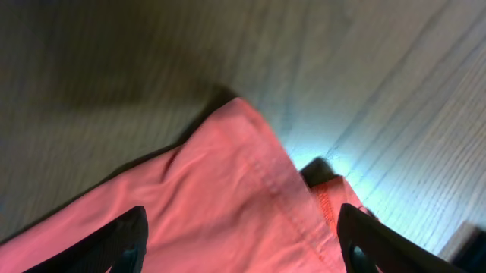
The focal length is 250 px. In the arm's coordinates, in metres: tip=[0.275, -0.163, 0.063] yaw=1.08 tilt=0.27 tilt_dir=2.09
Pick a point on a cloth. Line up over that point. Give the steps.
Cloth: at (238, 221)
Going straight down, the gripper lands at: (225, 165)
Gap right in the picture ~ 0.010 m
Gap up in the picture ~ -0.044 m
Picture right, in the arm's axes = (cos(yaw), sin(yaw)) = (cos(1.08), sin(1.08)) = (0.471, 0.882)
Picture up, in the arm's axes = (-sin(yaw), cos(yaw)) = (-0.882, 0.471)
Move = gap right * picture right + gap up * picture up = 0.010 * (0.471, 0.882) + (-0.044) * (-0.882, 0.471) = (0.044, -0.012) m
Target = tip + move = (0.275, -0.163) + (0.044, -0.012) = (0.319, -0.175) m
Distance to move = sqrt(0.044**2 + (-0.012)**2) = 0.046 m
Lined up before the move (within 0.02 m)? 0.046 >= 0.02, so no
